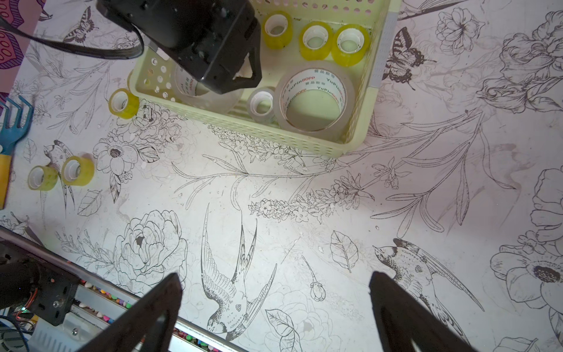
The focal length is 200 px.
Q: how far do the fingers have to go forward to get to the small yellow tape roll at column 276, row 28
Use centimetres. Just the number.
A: 31.5
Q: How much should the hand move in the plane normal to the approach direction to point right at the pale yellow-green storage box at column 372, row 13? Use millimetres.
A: 129 right / 149 up
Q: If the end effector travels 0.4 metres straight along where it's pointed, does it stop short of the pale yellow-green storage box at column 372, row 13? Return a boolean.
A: False
